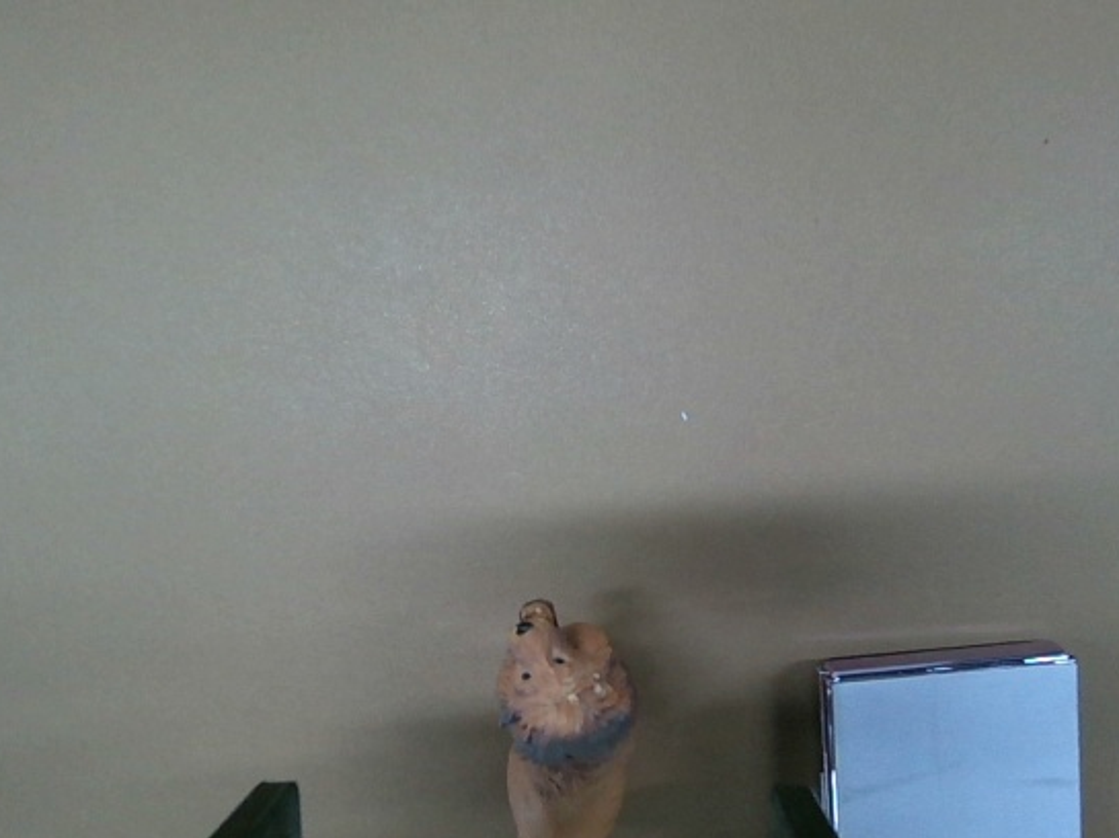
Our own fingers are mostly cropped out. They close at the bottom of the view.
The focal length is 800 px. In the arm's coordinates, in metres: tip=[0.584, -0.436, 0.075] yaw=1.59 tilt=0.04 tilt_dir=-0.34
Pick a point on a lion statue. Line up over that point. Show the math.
Lion statue: at (563, 791)
Going straight down, the gripper lands at: (542, 768)
Offset right in the picture: about 0.004 m
Offset up in the picture: about -0.011 m
Picture right, in the arm's axes = (cos(yaw), sin(yaw)) = (cos(1.59), sin(1.59)) = (-0.019, 1.000)
Picture up, in the arm's axes = (-sin(yaw), cos(yaw)) = (-1.000, -0.019)
Move = offset right * picture right + offset up * picture up = 0.004 * (-0.019, 1.000) + (-0.011) * (-1.000, -0.019) = (0.011, 0.004) m
New position = tip + move = (0.584, -0.436) + (0.011, 0.004) = (0.595, -0.432) m
Length of the move = sqrt(0.011^2 + 0.004^2) = 0.012 m
Lined up before the move (within 0.02 m)? 0.012 < 0.02, so yes
